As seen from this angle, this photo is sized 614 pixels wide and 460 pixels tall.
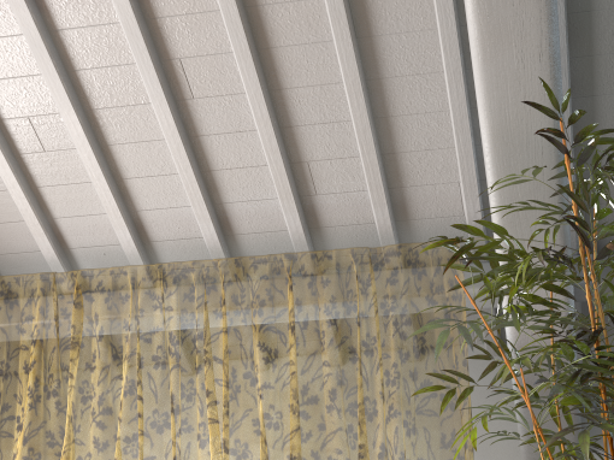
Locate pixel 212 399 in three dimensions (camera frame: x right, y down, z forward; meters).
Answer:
(-1.78, 3.20, 20.17)

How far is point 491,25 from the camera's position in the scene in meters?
3.68

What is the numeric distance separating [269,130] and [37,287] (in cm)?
852

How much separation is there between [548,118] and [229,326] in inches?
394

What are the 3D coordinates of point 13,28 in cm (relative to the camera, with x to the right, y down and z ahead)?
(-123, -84, 462)

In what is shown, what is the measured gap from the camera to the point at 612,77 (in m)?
4.44

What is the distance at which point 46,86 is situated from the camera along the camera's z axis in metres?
4.81

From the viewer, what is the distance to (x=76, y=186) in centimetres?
520

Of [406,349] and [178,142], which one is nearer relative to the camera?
[178,142]

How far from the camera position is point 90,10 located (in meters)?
4.52

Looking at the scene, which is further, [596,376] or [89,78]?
[89,78]

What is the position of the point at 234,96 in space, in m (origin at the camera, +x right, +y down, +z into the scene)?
(-0.32, -0.58, 4.74)

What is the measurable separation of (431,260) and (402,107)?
7.12 m

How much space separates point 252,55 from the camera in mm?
4503

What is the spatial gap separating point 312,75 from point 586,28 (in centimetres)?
116

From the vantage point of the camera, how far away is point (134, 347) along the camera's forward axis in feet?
44.9

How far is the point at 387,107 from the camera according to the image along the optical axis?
4680 mm

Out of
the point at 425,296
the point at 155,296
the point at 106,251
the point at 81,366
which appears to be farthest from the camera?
the point at 81,366

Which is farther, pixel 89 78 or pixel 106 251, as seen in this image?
pixel 106 251

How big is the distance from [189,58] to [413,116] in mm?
993

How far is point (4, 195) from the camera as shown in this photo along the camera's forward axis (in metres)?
5.30

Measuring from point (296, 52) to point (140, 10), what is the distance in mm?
660

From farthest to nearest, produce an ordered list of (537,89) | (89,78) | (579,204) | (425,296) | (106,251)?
(425,296)
(106,251)
(89,78)
(537,89)
(579,204)
